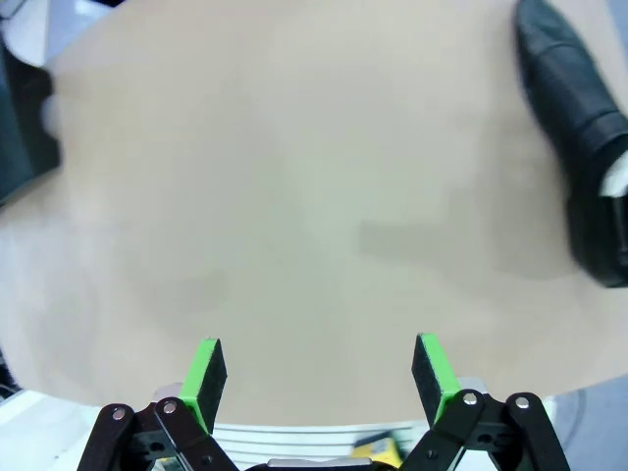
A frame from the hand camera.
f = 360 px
Input: Which is closer: the point at (557, 330), the point at (61, 39)?
Output: point at (557, 330)
Input: How far does the camera sit from the point at (561, 157), in inches?
Output: 9.8
Input: Find the distance between the point at (235, 71) and the camera. Use inches.
Output: 13.4
